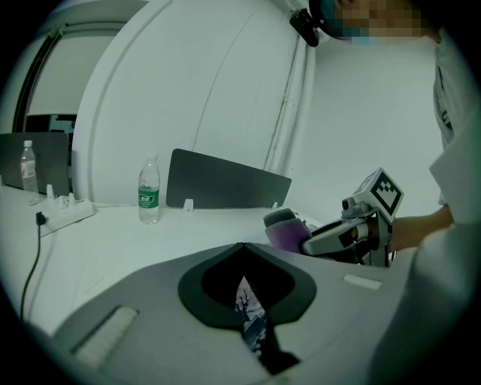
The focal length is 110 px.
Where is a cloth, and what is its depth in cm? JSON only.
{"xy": [285, 232], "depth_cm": 15.7}
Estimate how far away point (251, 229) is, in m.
0.477
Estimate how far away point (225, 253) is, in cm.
8.4
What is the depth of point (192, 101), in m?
0.422
